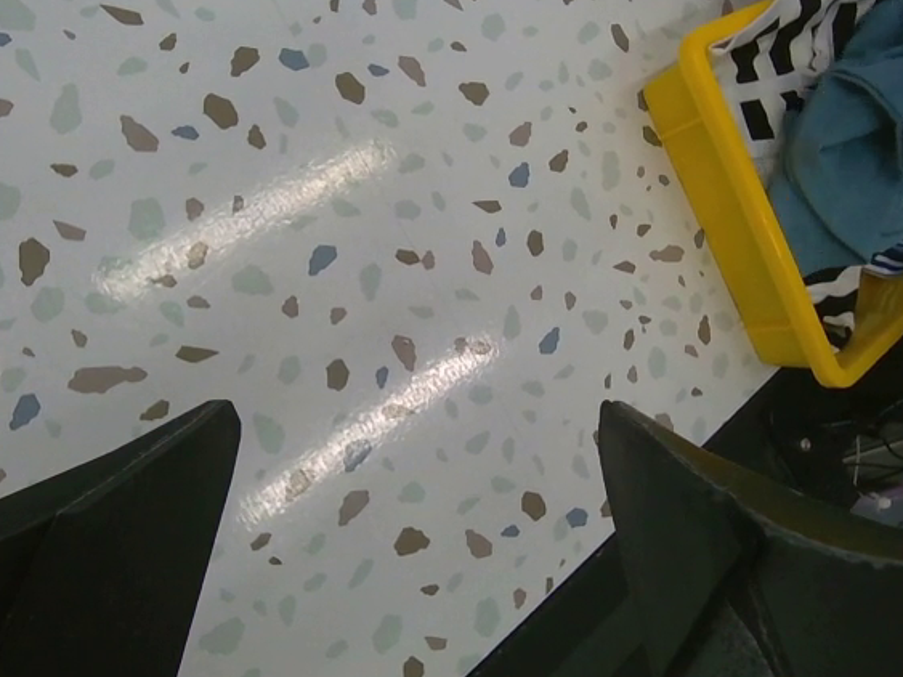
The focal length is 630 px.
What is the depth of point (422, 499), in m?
0.338
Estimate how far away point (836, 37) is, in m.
0.458
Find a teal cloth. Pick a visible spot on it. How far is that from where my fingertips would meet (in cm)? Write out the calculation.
Where the fingertips would meet: at (415, 411), depth ~ 14.8 cm
Teal cloth: at (865, 174), depth ~ 43.5 cm
Forward = object depth - fingertip depth = 43.5 - 14.8 = 28.7 cm
Right of the fingertips ~ 30.1 cm
Down from the fingertips ~ -11.9 cm
Total distance = sqrt(forward**2 + right**2 + down**2) = sqrt(28.7**2 + 30.1**2 + (-11.9)**2) = 43.3 cm
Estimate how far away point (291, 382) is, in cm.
31.5
